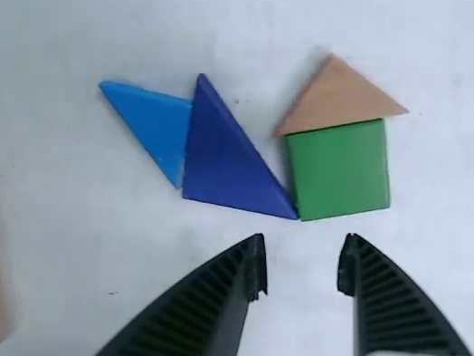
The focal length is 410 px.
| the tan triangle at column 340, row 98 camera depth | 5.5 inches |
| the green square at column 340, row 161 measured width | 1.3 inches |
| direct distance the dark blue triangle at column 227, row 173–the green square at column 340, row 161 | 1.7 inches |
